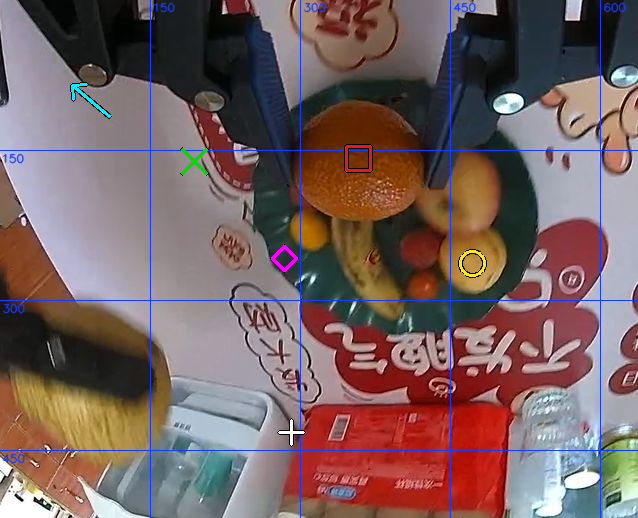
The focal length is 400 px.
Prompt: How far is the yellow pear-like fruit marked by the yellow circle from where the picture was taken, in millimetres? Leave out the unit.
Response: 280

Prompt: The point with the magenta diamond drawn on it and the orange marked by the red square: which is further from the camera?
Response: point with the magenta diamond drawn on it

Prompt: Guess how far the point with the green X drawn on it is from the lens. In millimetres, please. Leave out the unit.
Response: 375

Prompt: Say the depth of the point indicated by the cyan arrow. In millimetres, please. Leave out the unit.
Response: 368

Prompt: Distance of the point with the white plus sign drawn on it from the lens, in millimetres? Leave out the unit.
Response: 590

